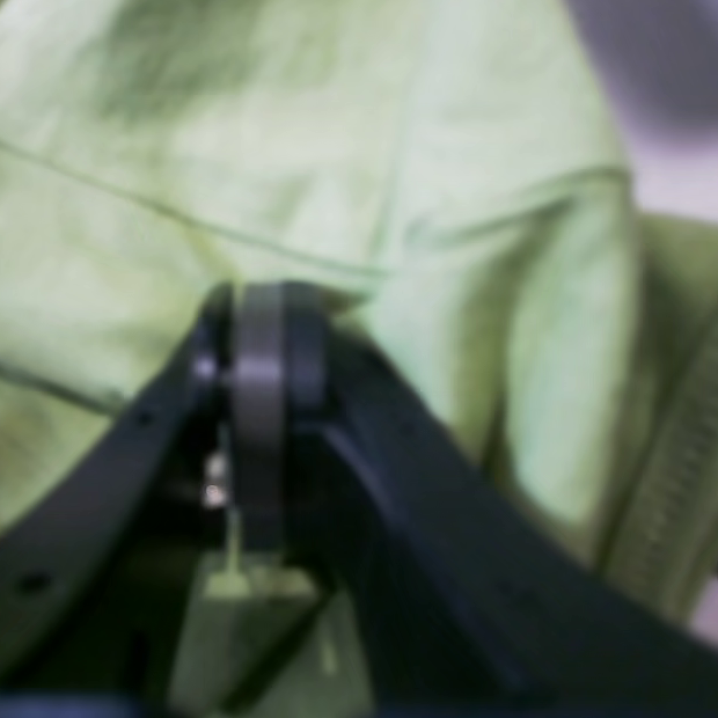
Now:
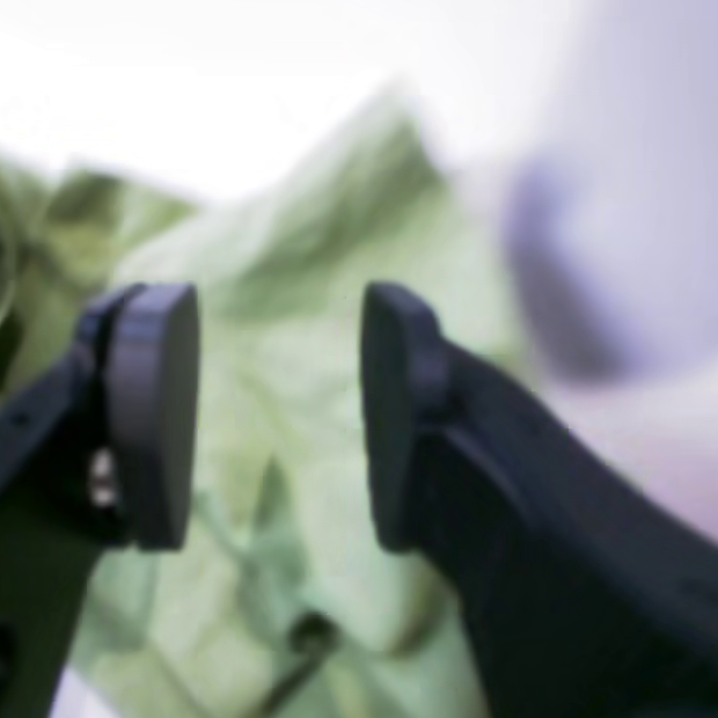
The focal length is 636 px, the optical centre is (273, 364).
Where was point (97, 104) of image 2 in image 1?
out of view
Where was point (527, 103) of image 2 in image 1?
out of view
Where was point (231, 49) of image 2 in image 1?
out of view
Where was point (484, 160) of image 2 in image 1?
out of view
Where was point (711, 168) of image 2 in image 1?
out of view
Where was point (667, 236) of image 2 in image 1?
out of view
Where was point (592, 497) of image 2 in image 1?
on the gripper
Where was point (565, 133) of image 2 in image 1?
out of view
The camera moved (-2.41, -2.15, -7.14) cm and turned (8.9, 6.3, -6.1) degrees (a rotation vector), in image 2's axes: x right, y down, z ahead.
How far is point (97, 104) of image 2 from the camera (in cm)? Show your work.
Same point in image 1: out of view, so can't triangulate
Depth by eye ~ 24.0 cm
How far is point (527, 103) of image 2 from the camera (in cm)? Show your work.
Same point in image 1: out of view, so can't triangulate
Depth by eye ~ 19.6 cm
